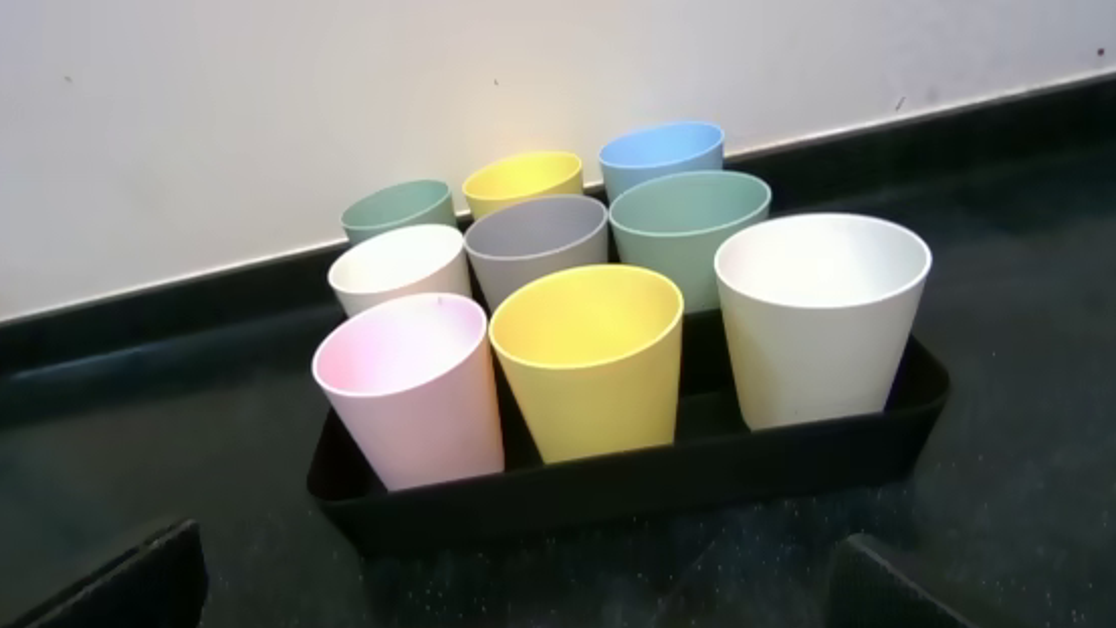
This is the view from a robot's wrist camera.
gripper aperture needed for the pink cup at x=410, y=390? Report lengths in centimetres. 6.7 centimetres
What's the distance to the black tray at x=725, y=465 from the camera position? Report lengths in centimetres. 25.3 centimetres
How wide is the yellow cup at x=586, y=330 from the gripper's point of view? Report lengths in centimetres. 6.6 centimetres
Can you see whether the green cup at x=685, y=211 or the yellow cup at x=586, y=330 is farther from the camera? The green cup
